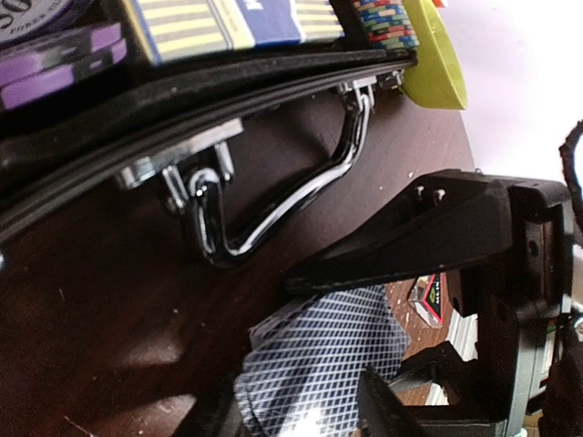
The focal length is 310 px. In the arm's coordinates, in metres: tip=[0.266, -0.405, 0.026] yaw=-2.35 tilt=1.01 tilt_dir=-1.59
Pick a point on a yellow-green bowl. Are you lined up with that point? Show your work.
Yellow-green bowl: at (434, 84)
Going straight down, the gripper lands at: (294, 381)
Gap right in the image ≈ 0.118 m
Gap up in the image ≈ 0.173 m
Image right, in the arm's axes = (cos(yaw), sin(yaw)) = (cos(-2.35), sin(-2.35)) = (-0.703, -0.711)
Image up, in the arm's axes = (-sin(yaw), cos(yaw)) = (0.711, -0.703)
Move = gap right × image right + gap up × image up = 0.118 × (-0.703, -0.711) + 0.173 × (0.711, -0.703) = (0.040, -0.206) m
New position = tip + move = (0.266, -0.405) + (0.040, -0.206) = (0.306, -0.611) m
Distance to move = √(0.040² + (-0.206)²) = 0.210 m
Lined up (within 0.02 m)? 0.210 ≥ 0.02, so no
